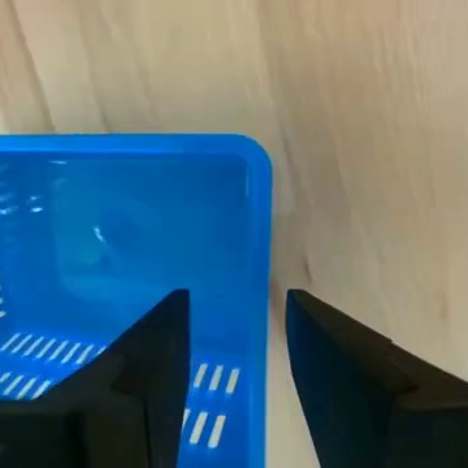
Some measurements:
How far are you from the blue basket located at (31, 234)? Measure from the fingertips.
That's about 122 mm.

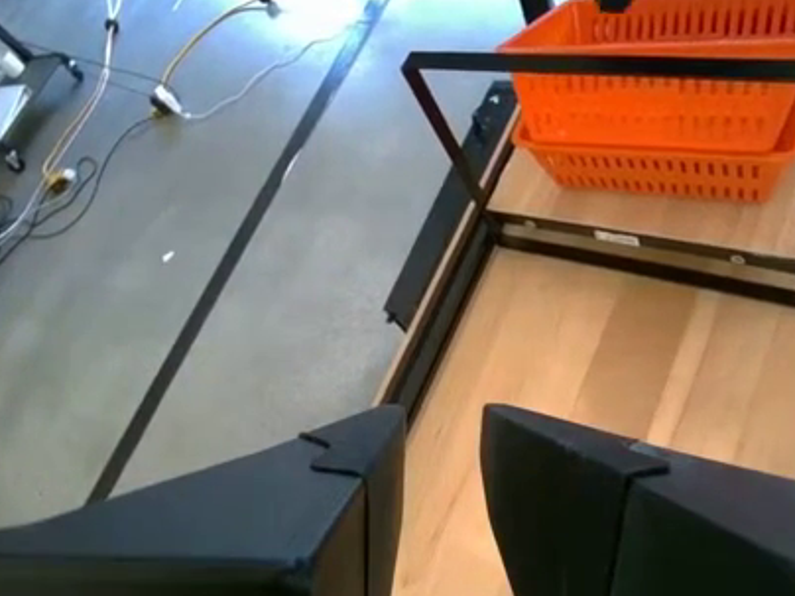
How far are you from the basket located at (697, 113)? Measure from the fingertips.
That's about 328 mm.

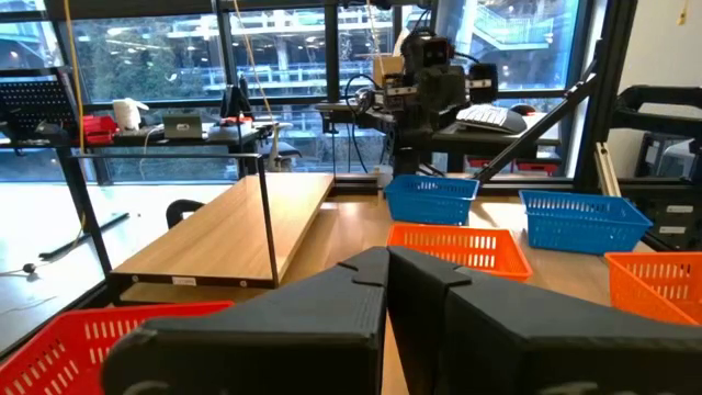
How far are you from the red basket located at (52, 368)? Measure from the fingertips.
That's about 371 mm.

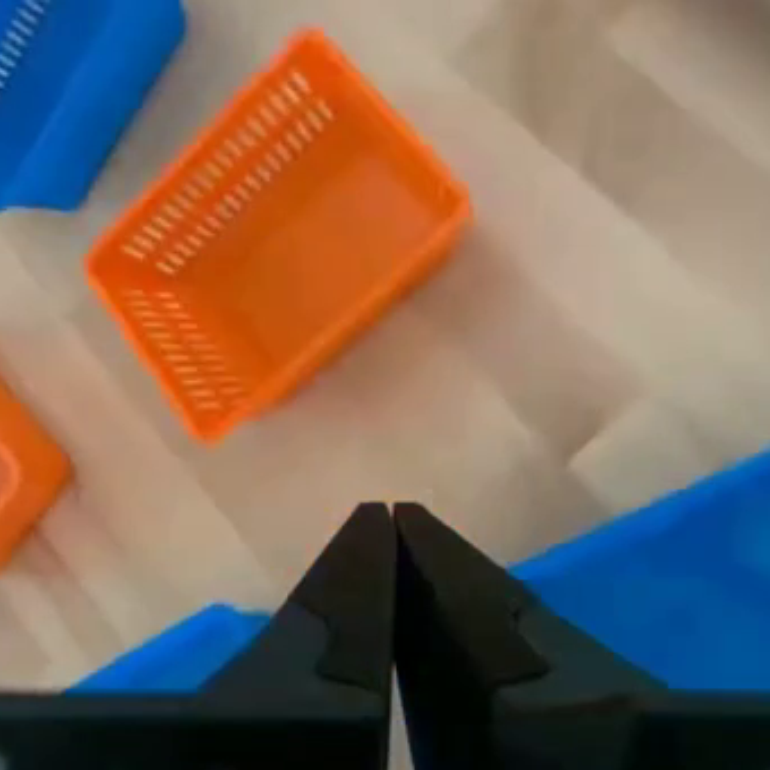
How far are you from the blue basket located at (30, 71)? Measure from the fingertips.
That's about 434 mm.

